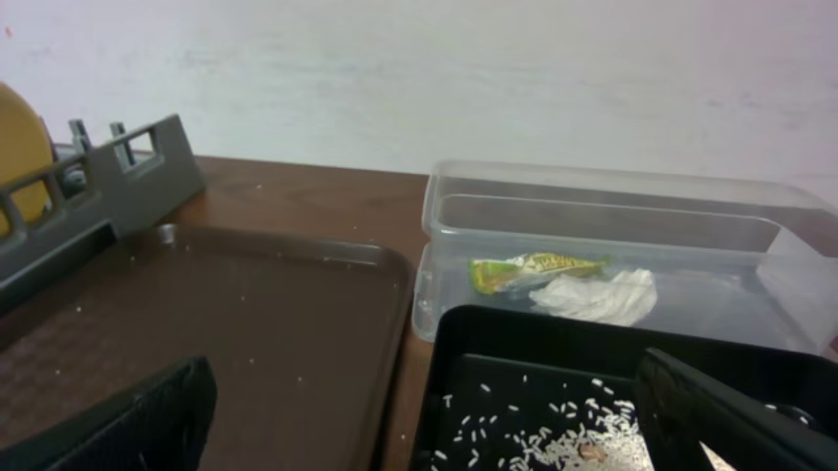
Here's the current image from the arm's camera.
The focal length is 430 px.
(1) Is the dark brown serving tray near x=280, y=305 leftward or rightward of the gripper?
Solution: Left
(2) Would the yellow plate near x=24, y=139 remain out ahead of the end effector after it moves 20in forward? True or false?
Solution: False
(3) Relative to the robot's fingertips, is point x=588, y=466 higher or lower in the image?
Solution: Lower
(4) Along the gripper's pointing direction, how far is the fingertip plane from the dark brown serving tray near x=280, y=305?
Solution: 23.2cm
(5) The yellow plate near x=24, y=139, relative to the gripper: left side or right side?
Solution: Left
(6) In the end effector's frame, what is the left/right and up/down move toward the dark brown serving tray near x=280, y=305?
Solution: Left: 11.6cm / down: 13.5cm
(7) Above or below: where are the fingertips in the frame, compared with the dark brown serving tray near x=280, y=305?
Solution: Below
